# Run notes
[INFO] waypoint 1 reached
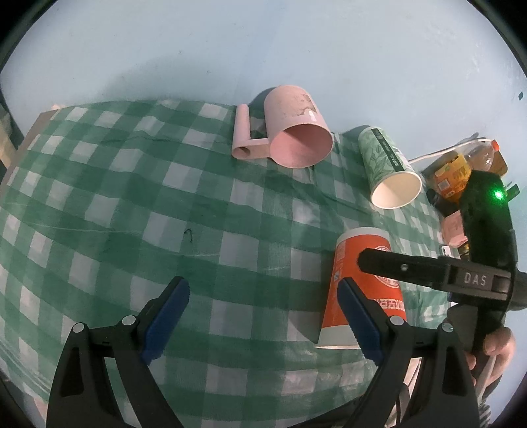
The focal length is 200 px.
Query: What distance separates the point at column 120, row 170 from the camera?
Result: Maybe 167 millimeters.
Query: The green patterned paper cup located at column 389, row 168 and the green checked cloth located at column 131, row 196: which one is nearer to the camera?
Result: Should be the green checked cloth.
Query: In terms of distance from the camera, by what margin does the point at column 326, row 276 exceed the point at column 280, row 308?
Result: The point at column 326, row 276 is 29 millimeters farther back.
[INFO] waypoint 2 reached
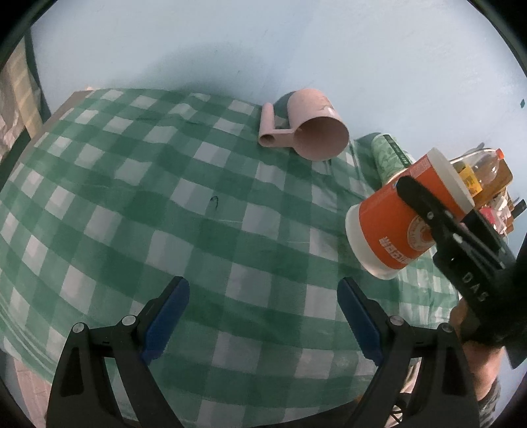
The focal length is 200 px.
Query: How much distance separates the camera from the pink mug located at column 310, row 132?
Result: Approximately 261 millimeters.
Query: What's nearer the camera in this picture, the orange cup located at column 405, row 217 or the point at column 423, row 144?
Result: The orange cup located at column 405, row 217 is the nearer one.
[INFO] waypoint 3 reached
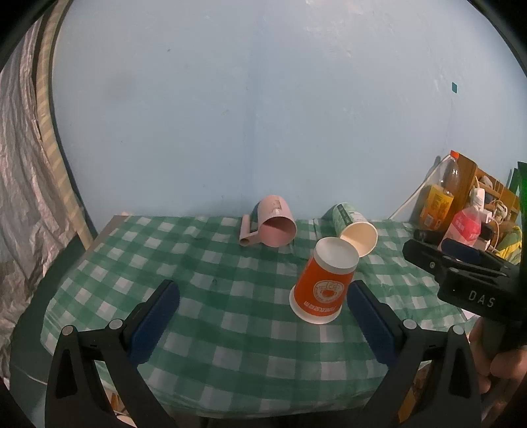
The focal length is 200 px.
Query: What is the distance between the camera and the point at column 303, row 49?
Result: Maybe 283 millimeters.
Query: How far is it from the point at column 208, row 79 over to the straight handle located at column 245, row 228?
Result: The distance is about 319 millimeters.
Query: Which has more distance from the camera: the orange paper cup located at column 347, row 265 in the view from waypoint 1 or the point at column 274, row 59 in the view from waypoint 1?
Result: The point at column 274, row 59 in the view from waypoint 1 is deeper.
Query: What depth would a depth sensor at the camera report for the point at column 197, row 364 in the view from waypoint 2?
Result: I'd estimate 117 millimeters.
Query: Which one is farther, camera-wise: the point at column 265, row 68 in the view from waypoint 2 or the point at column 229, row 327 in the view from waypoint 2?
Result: The more distant is the point at column 265, row 68 in the view from waypoint 2.
